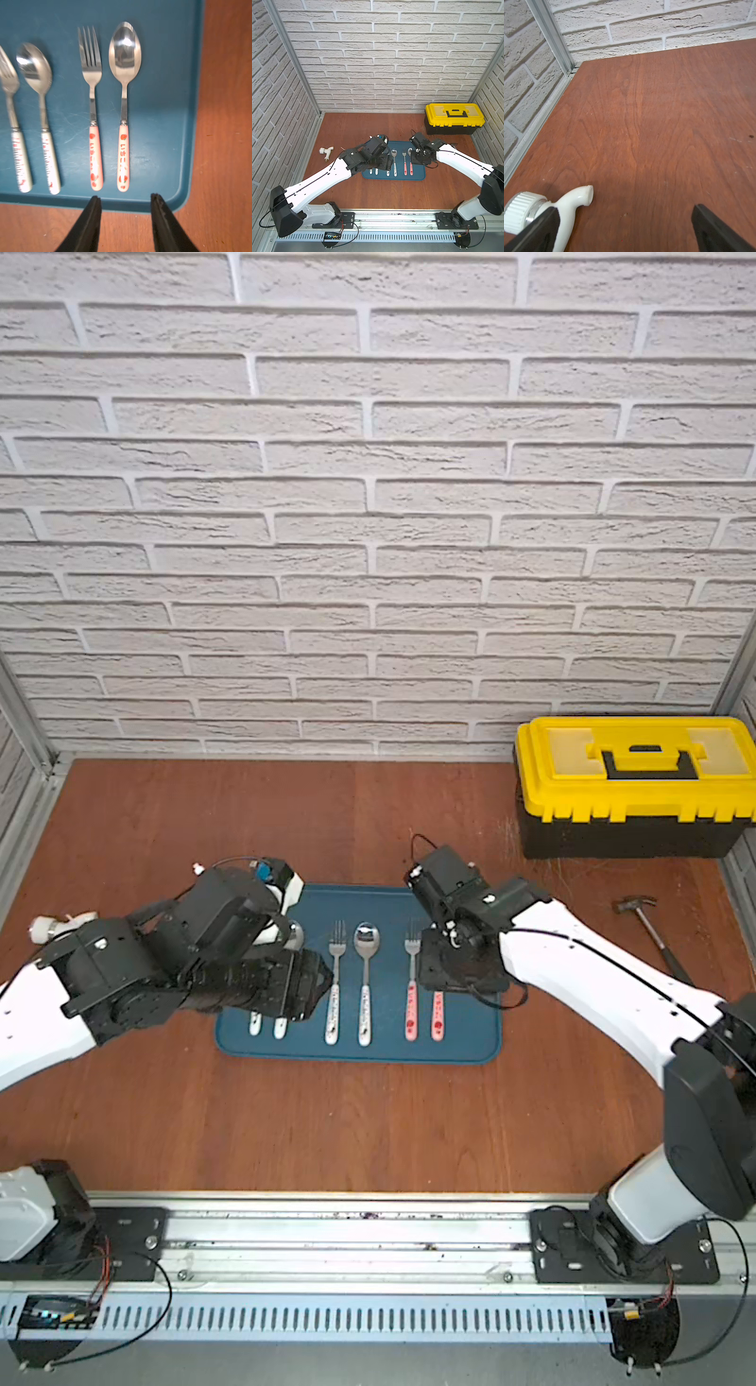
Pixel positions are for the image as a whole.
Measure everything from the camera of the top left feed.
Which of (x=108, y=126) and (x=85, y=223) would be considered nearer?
(x=85, y=223)

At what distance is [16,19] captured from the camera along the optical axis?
0.549 ft

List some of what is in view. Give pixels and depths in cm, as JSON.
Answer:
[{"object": "pink-handled fork", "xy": [93, 130], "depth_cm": 17.5}, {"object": "pink-handled spoon", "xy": [124, 109], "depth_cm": 17.3}, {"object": "blue tray", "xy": [172, 65], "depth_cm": 16.2}]

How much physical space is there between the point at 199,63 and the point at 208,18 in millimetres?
47

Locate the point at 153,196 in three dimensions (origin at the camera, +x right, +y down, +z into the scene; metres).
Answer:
(0.019, 0.044, 0.095)

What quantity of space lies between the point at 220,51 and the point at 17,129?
26.5cm

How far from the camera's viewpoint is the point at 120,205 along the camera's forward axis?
198 mm

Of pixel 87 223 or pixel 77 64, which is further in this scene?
pixel 77 64

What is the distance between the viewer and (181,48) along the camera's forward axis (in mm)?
158

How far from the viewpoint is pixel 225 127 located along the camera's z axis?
6.71 inches

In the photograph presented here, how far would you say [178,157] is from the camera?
18.0 centimetres

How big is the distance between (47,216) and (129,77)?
0.224 metres

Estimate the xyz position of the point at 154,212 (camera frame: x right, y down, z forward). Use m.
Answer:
(0.017, 0.048, 0.084)

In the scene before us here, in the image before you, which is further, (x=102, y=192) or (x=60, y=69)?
(x=102, y=192)

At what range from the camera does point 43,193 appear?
20.8 centimetres

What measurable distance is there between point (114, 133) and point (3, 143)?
0.156 metres

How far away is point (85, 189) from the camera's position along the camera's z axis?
20.1cm

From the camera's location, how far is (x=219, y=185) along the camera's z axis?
0.603 ft
